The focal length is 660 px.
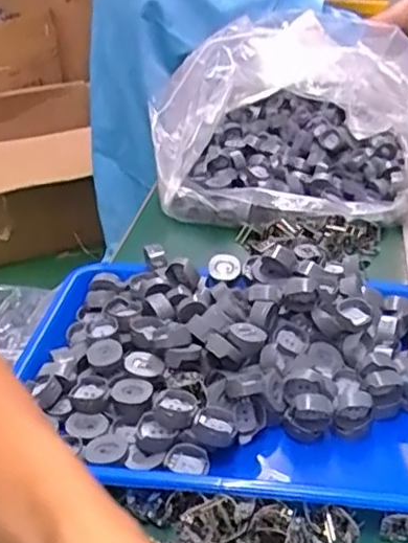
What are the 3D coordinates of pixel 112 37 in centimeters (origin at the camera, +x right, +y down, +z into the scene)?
(-16.1, -41.5, 124.3)

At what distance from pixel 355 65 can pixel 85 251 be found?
4.313 feet

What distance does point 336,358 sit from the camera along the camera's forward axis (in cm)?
50.2

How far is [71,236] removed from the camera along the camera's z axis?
1999mm

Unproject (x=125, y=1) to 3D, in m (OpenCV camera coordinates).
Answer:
(-0.130, -0.452, 1.178)

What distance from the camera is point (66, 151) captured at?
1.916 m

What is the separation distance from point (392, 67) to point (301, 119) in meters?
0.120

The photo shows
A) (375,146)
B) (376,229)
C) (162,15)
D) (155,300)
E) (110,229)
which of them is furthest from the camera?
(110,229)

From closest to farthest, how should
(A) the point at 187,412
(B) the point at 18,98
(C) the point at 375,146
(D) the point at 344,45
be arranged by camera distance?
(A) the point at 187,412, (C) the point at 375,146, (D) the point at 344,45, (B) the point at 18,98

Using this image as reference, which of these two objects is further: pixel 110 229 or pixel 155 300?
pixel 110 229

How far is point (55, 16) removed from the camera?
2343 mm

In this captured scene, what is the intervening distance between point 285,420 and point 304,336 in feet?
0.260

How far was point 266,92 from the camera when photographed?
2.795ft

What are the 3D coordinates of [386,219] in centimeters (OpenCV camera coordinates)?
(19.4, -5.6, 69.8)

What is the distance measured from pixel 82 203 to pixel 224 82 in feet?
3.969

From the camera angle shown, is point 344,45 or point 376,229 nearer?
point 376,229

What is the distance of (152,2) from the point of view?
3.642 ft

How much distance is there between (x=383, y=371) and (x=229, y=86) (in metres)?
0.461

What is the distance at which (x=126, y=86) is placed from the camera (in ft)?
4.105

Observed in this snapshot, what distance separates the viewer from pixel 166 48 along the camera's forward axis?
115.3 cm

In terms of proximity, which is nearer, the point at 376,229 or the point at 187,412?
the point at 187,412

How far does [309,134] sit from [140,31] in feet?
1.623

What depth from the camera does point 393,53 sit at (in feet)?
2.615
